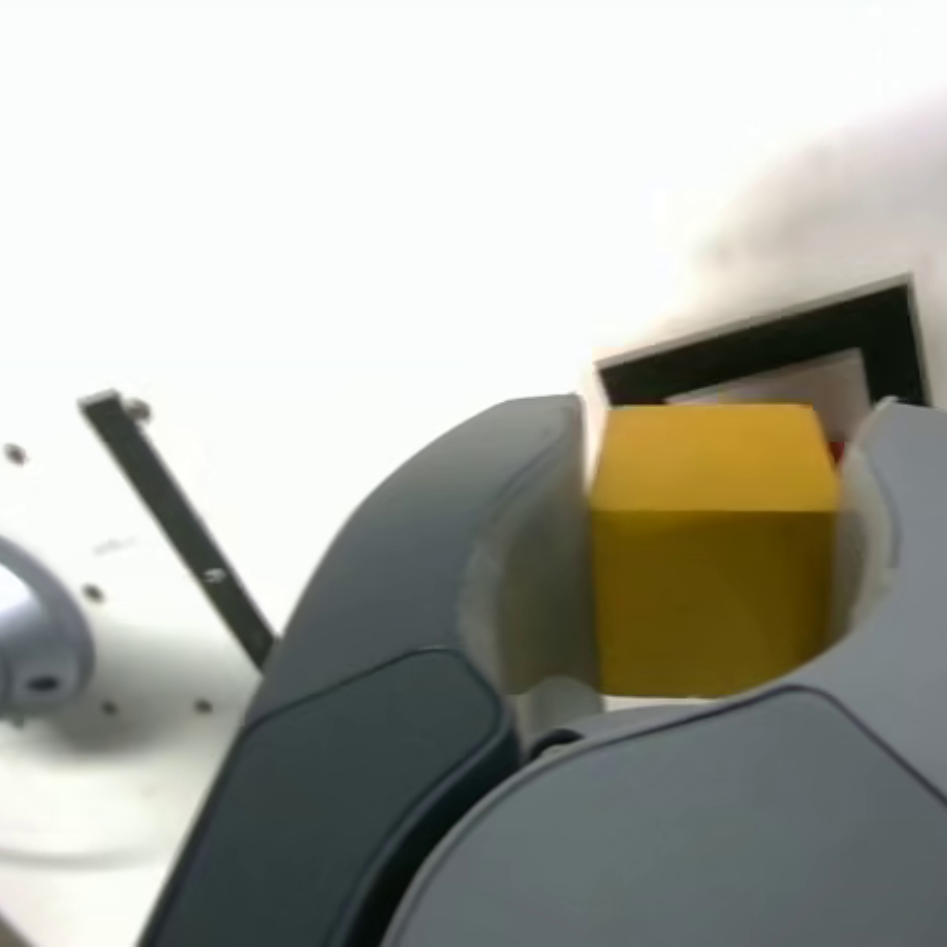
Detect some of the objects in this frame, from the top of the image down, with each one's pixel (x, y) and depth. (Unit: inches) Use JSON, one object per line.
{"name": "black square frame", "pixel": [880, 322], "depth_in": 9.0}
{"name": "black metal strip", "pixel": [135, 454], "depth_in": 11.4}

